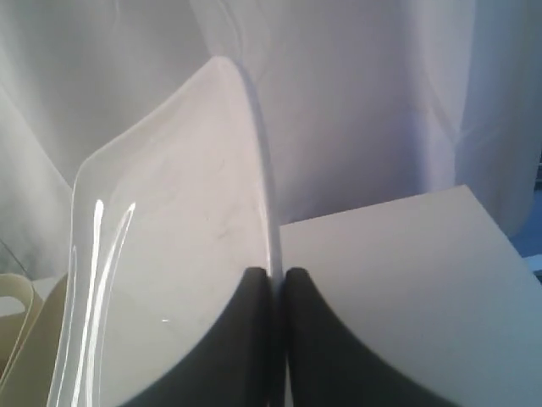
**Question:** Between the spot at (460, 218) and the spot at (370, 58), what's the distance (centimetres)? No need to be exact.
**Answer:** 23 centimetres

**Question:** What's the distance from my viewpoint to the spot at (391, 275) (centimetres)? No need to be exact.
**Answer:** 48 centimetres

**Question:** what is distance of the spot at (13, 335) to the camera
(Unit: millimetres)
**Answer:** 447 millimetres

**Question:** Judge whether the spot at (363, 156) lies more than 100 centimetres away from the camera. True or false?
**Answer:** False

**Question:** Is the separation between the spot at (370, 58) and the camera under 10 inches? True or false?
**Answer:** False

